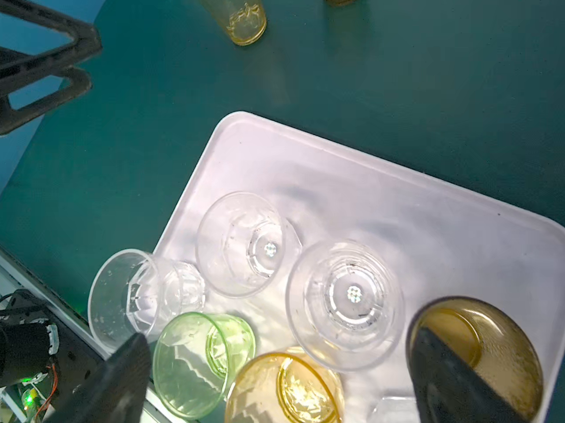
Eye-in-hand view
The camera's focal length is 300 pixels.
Would the tray seen at (457,243) appear on the right or left if this photo were shown unmirrored?
(1) right (2) left

1

If the camera panned left, would the tray seen at (457,243)'s distance from the centre of the view grow?
(1) yes (2) no

1

